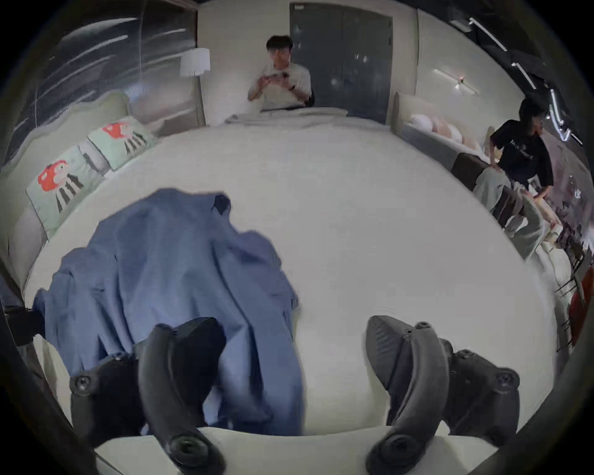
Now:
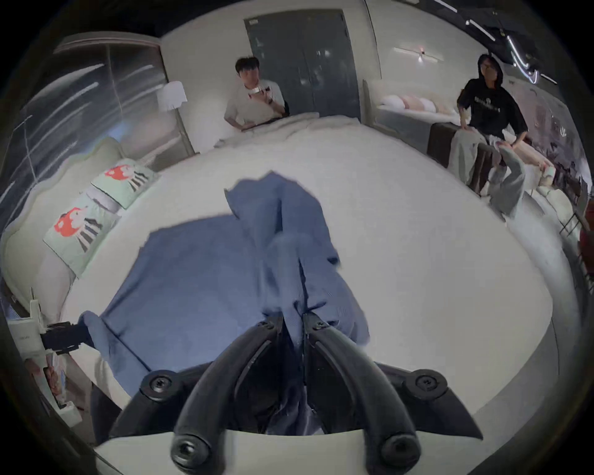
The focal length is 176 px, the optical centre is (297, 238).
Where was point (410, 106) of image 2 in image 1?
[438, 129]
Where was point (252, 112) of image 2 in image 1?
[274, 94]
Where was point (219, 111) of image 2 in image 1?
[241, 90]
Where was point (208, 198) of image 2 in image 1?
[189, 178]
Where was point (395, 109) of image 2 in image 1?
[422, 128]
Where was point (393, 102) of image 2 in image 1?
[421, 121]
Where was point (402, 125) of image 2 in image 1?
[426, 147]
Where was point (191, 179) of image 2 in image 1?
[185, 151]
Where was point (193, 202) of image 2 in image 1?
[172, 179]
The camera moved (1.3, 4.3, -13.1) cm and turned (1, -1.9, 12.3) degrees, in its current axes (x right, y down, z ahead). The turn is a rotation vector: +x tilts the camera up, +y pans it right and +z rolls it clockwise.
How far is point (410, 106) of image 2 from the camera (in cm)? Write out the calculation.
Same point in image 1: (438, 129)
Lens distortion: too large to triangulate
Depth by eye ~ 163.5 cm
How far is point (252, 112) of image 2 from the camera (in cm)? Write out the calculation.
Same point in image 1: (274, 94)
Lens distortion: too large to triangulate
Depth by eye ~ 126.2 cm
